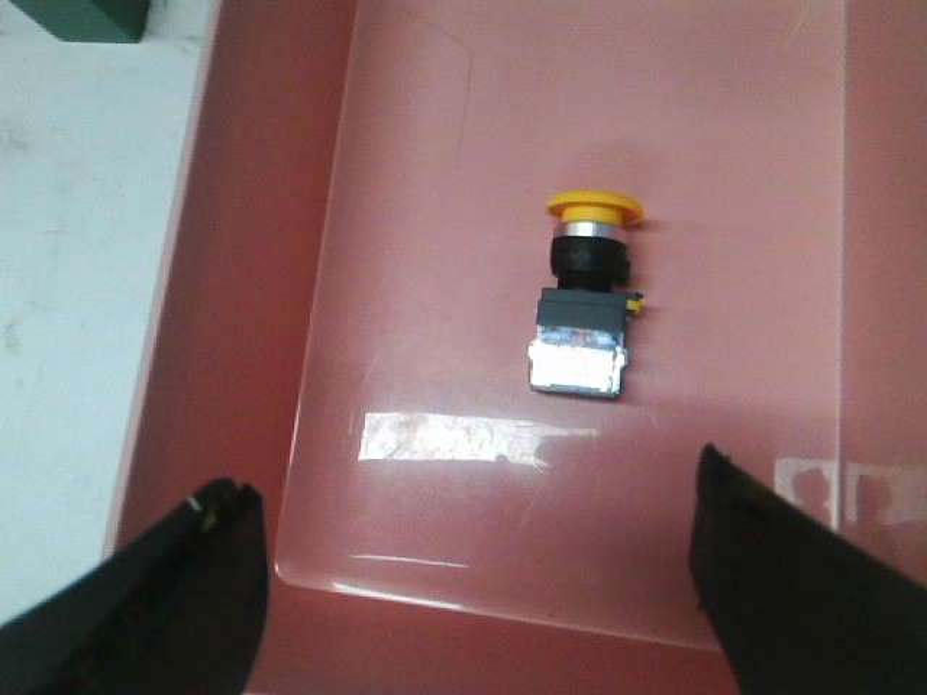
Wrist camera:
1. How far must the end effector travel sideways and vertically to aim directly at the glossy yellow-capped button at column 584, row 203?
Right: 44 mm / up: 21 mm
2. After a 70 mm push forward along its pointing axis, is the end effector still shy of the glossy yellow-capped button at column 584, row 203? Return a boolean.
True
